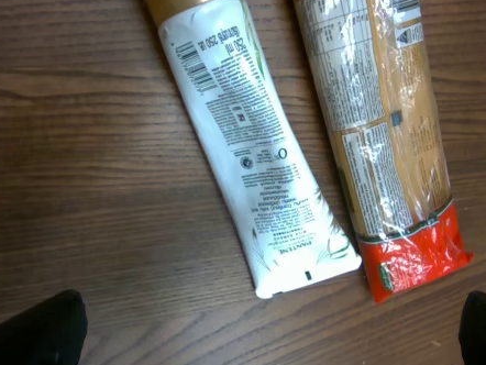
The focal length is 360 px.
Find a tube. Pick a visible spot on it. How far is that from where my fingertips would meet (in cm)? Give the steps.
Where the fingertips would meet: pixel (264, 311), depth ≈ 9.5 cm
Tube: pixel (296, 245), depth ≈ 22.4 cm
Ahead = object depth − fingertip depth = 22.4 − 9.5 = 12.9 cm
Right of the fingertips ≈ 1.9 cm
Down from the fingertips ≈ 0.4 cm
Distance = √(ahead² + right² + down²) = √(12.9² + 1.9² + 0.4²) = 13.0 cm
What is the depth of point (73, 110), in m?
0.20
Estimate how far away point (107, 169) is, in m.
0.21
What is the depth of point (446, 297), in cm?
32.8
